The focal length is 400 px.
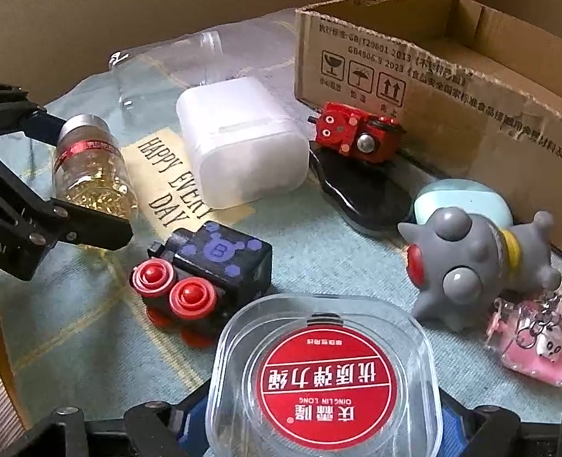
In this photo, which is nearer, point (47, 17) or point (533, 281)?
point (533, 281)

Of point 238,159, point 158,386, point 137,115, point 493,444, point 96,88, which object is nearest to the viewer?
point 493,444

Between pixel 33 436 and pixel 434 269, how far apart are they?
0.162 metres

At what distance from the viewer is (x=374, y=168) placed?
240mm

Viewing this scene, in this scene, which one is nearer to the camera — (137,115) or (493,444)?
(493,444)

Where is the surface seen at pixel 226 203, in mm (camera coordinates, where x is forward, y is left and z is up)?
(233, 31, 15)

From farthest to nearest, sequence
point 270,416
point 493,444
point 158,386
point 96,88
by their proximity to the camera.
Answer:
point 96,88 → point 158,386 → point 270,416 → point 493,444

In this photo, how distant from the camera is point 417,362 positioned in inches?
4.39

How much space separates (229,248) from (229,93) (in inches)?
4.62

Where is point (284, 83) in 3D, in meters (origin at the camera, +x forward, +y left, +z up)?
(0.339, -0.001, 0.126)

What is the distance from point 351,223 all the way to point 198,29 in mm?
576

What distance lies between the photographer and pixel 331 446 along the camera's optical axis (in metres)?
0.095

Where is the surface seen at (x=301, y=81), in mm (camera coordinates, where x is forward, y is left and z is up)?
(301, -14, 114)

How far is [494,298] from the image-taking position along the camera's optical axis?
163 millimetres

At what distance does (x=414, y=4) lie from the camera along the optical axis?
1.140ft

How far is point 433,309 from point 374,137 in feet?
0.330

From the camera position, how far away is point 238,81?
0.263m

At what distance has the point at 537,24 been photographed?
0.718 m

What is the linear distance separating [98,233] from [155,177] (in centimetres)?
8.0

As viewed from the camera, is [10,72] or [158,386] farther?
[10,72]

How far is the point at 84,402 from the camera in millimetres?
156

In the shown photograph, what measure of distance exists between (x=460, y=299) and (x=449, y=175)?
113mm

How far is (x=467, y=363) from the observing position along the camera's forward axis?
0.546ft
